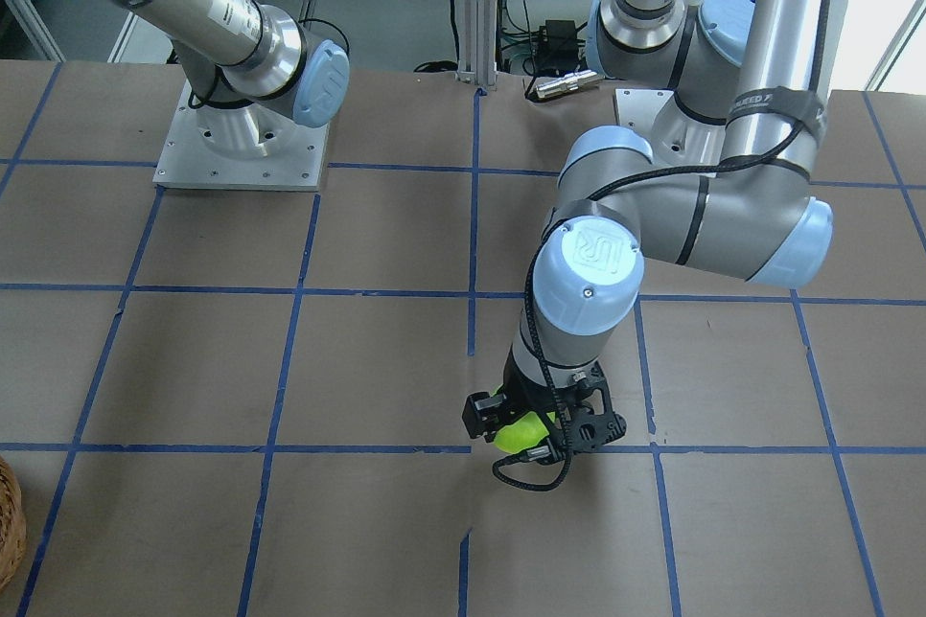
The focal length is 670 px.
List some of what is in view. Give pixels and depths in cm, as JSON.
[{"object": "silver cable connector", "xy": [577, 81], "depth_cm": 118.4}, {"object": "black power adapter", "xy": [562, 50], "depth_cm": 221.7}, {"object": "aluminium frame post", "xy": [475, 19], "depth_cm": 109.2}]
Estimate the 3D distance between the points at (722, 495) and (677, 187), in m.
0.46
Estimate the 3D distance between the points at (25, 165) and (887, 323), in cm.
134.2
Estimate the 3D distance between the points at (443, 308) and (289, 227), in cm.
28.2
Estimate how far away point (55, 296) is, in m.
0.94
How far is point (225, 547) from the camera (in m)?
0.78
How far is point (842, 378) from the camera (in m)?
0.93
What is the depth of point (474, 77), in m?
1.18
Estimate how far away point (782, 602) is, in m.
0.78
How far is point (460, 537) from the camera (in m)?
0.80
